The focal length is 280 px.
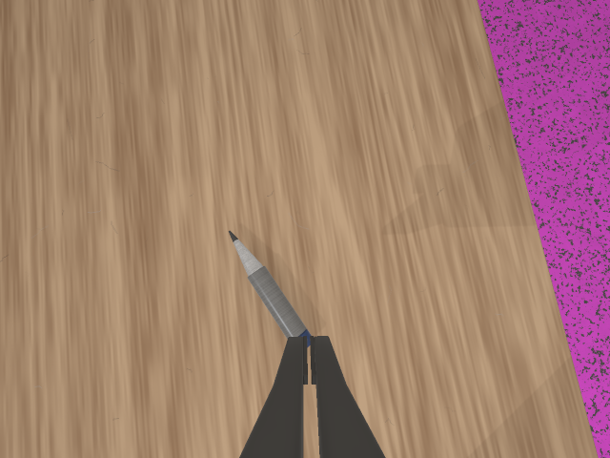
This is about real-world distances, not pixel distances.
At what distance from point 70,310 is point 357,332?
0.200m

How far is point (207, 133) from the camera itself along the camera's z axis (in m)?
0.210

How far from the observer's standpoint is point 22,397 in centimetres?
18.7

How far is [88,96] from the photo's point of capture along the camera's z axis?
214 millimetres

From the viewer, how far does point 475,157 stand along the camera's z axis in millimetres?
205

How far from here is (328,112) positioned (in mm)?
211

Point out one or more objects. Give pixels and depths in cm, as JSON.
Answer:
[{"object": "marker", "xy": [271, 294], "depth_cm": 18.0}]

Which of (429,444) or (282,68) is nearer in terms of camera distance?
(429,444)

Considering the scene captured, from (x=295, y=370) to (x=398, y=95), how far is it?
20.3 centimetres

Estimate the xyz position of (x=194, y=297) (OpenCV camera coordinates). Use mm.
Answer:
(-77, 47, 194)

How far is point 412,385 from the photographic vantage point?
18.5 cm

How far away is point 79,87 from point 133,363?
21.0cm

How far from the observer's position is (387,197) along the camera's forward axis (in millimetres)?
202

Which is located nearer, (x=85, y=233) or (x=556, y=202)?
(x=85, y=233)

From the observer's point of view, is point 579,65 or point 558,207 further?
point 579,65

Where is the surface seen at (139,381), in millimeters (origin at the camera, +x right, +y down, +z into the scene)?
(-111, 102, 187)

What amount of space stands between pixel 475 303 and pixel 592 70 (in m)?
1.404

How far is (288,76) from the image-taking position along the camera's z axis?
0.215m
